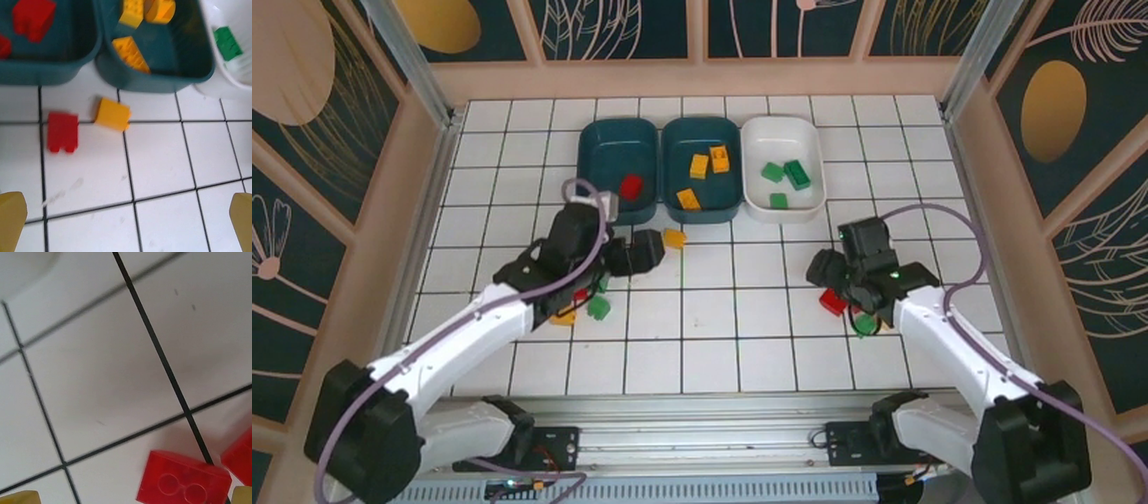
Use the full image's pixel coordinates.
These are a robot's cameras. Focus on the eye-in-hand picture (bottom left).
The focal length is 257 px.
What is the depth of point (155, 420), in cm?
17.3
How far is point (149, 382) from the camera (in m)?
0.175
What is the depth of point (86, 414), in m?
0.188
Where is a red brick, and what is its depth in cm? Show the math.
Location: (184, 490)
Edges: (143, 473), (224, 502)
Apparent size = sqrt((224 - 143)^2 + (502 - 473)^2) = 86 px
Physical size ≈ 4.8 cm
Depth = focal length * physical size / apparent size = 257 * 4.8 / 86 = 14.3 cm
